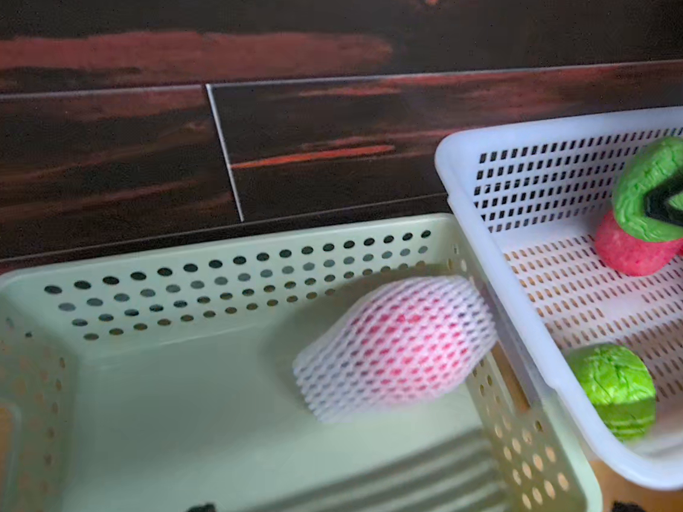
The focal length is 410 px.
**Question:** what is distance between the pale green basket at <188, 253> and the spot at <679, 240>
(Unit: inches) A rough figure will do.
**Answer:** 15

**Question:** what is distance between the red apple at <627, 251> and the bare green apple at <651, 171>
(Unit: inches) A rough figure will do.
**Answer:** 3

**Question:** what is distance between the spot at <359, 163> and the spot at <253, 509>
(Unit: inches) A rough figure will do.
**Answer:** 9

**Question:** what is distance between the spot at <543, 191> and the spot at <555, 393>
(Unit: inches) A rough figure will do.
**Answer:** 9

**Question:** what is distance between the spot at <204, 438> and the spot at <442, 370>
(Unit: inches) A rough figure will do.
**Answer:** 6

